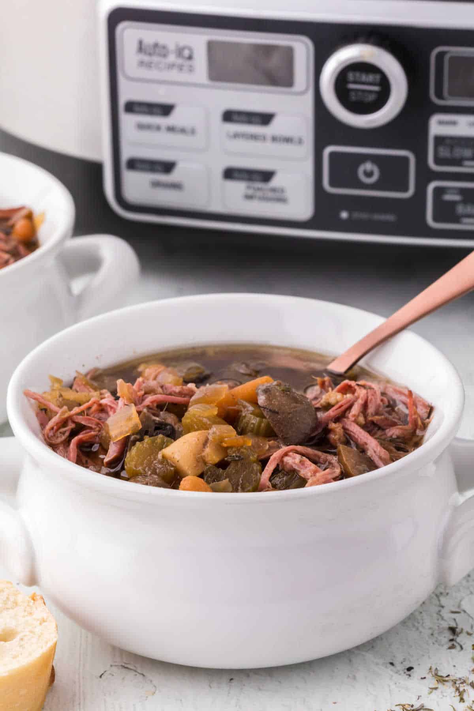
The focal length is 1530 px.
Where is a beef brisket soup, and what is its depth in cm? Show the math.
Pixel: (230, 419)
Edges: (39, 419), (428, 422)
Size in pixels = √((428 - 39)² + (422 - 419)²) = 389 px
Physical size ≈ 11.9 cm
Distance from the camera = focal length · physical size / size in pixels = 1530 · 11.9 / 389 = 46.8 cm
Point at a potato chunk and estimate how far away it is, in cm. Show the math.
Pixel: (187, 454)
Edges: (177, 471), (206, 429)
Size in pixels = √((206 - 177)² + (471 - 429)²) = 51 px
Physical size ≈ 1.5 cm
Distance from the camera = focal length · physical size / size in pixels = 1530 · 1.5 / 51 = 45.0 cm
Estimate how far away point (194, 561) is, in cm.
42.4
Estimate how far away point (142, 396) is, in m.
0.481
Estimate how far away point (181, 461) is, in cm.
44.6
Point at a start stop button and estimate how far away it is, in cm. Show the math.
Pixel: (363, 85)
Edges: (323, 66), (403, 104)
Size in pixels = √((403 - 323)² + (104 - 66)²) = 89 px
Physical size ≈ 3.2 cm
Distance from the camera = focal length · physical size / size in pixels = 1530 · 3.2 / 89 = 55.0 cm
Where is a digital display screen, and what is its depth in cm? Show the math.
Pixel: (251, 63)
Edges: (207, 58), (293, 68)
Size in pixels = √((293 - 207)² + (68 - 58)²) = 87 px
Physical size ≈ 3.2 cm
Distance from the camera = focal length · physical size / size in pixels = 1530 · 3.2 / 87 = 56.3 cm
